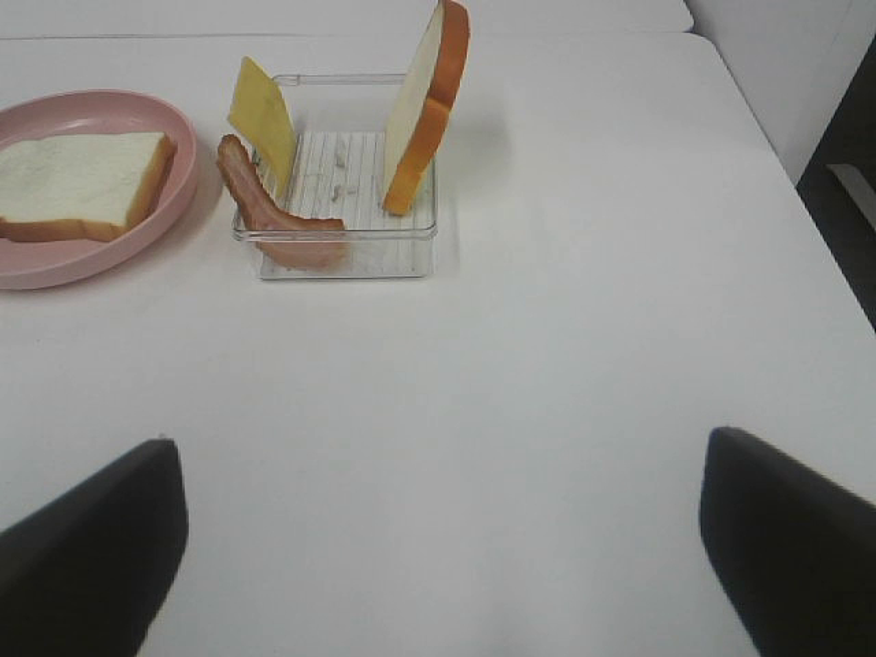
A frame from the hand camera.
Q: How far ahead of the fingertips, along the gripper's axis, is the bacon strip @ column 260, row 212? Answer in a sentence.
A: The approach-axis offset between the TCP and the bacon strip @ column 260, row 212 is 347mm.
